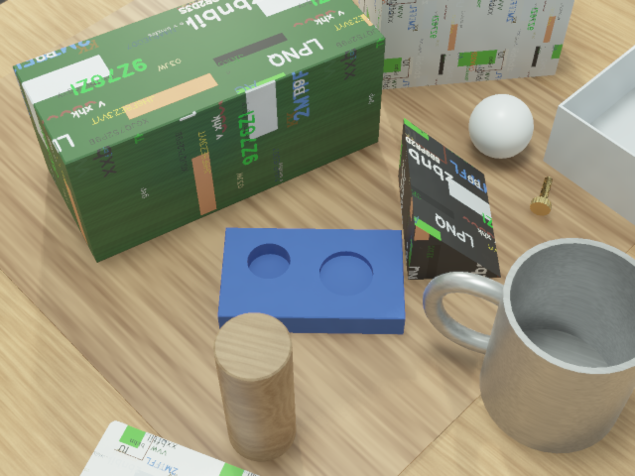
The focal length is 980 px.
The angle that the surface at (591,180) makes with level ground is 90°.
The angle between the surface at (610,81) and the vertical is 0°.
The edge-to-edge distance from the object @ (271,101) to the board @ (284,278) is 2.4 cm.
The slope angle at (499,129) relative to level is 50°.
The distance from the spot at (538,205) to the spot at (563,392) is 15.7 cm.
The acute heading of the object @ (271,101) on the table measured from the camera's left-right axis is 29°.
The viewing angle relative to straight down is 36°.
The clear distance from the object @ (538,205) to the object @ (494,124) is 2.1 cm.
